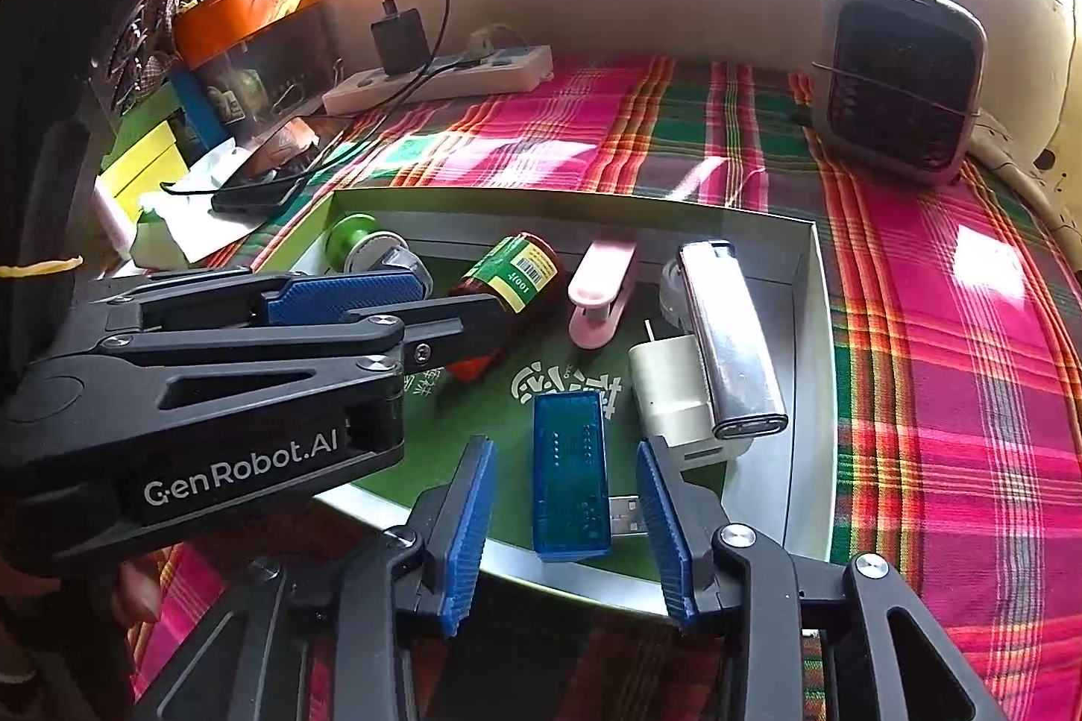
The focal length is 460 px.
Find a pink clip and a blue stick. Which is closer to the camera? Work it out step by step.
Pink clip: at (599, 294), depth: about 16.1 cm
Blue stick: at (569, 483), depth: about 12.8 cm
Depths: 12.8 < 16.1
Closer to the camera: blue stick
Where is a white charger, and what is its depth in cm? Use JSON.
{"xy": [666, 394], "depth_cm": 13.7}
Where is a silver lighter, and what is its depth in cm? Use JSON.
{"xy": [728, 334], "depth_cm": 13.6}
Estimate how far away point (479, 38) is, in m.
0.387
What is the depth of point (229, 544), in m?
0.138
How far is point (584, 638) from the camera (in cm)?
11.3
